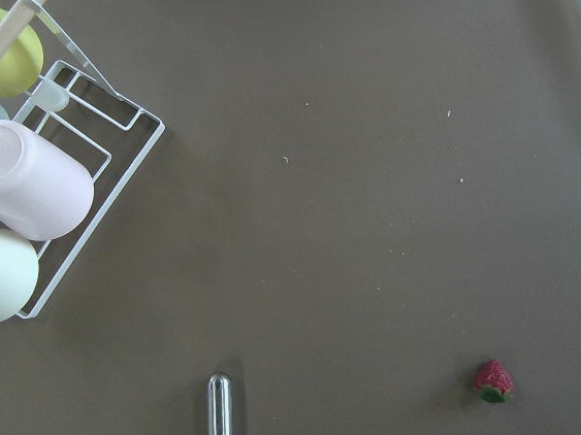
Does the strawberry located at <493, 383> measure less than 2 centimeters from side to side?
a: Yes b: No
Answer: b
